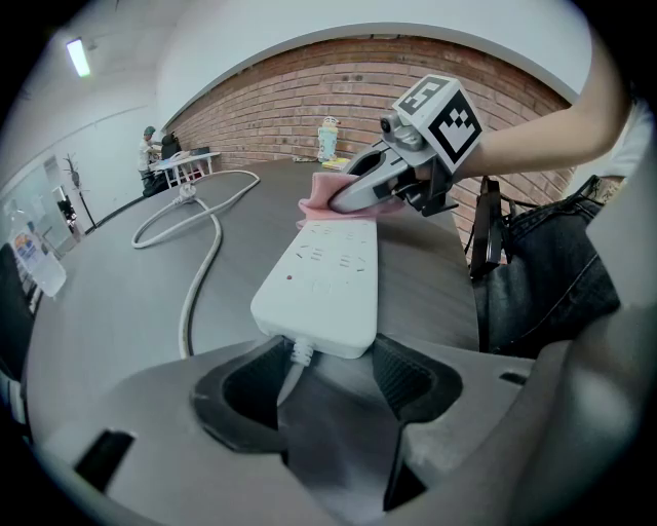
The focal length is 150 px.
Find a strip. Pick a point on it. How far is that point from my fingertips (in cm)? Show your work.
Where the fingertips would meet: pixel (341, 331), depth ≈ 11.0 cm
Strip: pixel (324, 272), depth ≈ 12.1 cm
Ahead = object depth − fingertip depth = 12.1 − 11.0 = 1.1 cm
Right of the fingertips ≈ -1.2 cm
Down from the fingertips ≈ -4.4 cm
Straight-line distance = √(ahead² + right² + down²) = √(1.1² + (-1.2)² + (-4.4)²) = 4.7 cm
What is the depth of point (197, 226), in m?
0.203
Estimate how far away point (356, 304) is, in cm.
10.3
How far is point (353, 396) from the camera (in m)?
0.082
